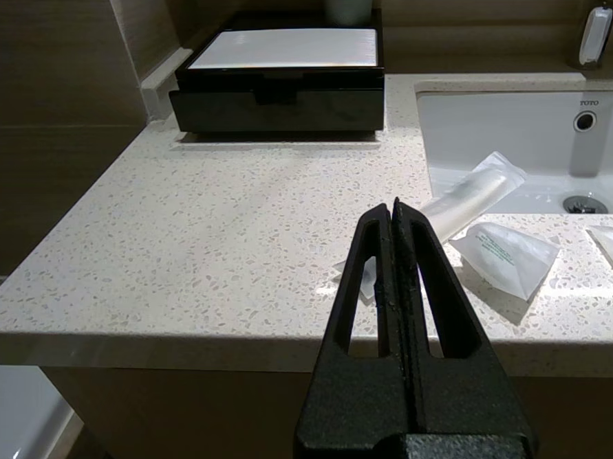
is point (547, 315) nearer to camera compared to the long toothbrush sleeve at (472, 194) Yes
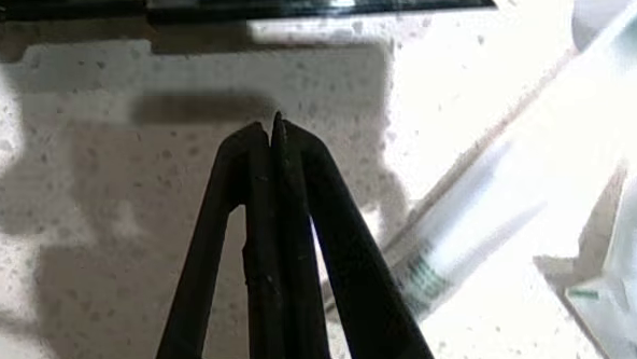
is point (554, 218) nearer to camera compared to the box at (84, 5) No
